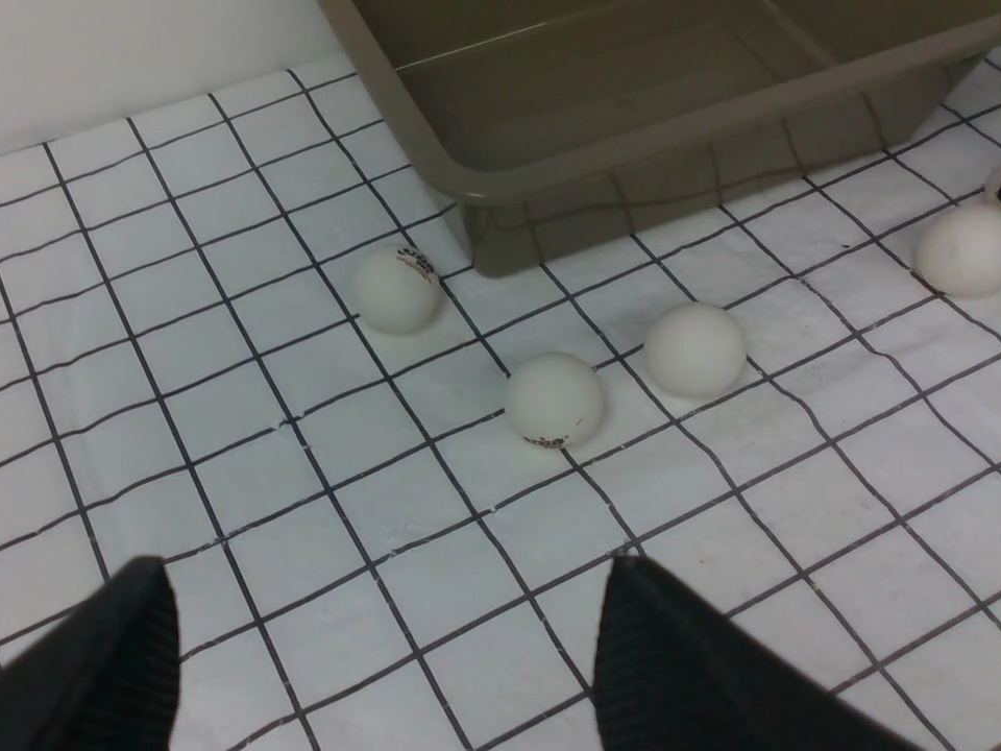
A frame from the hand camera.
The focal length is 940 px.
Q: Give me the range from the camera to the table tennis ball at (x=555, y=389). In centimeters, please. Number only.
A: 38
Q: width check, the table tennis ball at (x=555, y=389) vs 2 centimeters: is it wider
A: yes
